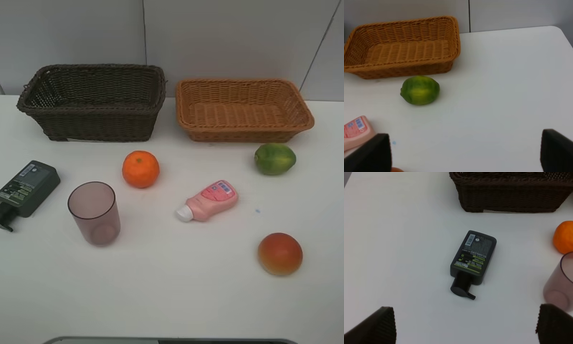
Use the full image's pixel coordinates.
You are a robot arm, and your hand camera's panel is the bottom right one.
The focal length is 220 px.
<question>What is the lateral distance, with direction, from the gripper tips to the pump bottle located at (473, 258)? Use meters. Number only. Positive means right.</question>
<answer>+0.024</answer>
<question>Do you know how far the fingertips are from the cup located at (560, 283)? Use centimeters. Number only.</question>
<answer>27.2</answer>
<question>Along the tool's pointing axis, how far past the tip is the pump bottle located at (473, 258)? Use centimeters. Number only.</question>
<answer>28.1</answer>
